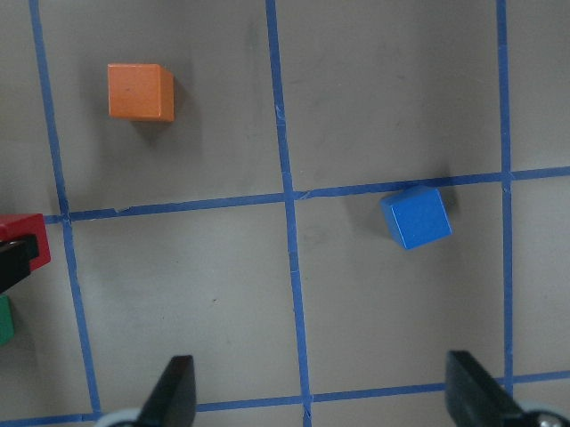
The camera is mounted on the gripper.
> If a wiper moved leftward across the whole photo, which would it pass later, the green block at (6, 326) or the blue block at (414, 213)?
The green block
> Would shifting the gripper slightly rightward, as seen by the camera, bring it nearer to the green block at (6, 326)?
No
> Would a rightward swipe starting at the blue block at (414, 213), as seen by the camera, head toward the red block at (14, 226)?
No
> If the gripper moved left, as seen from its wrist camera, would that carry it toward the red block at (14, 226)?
Yes
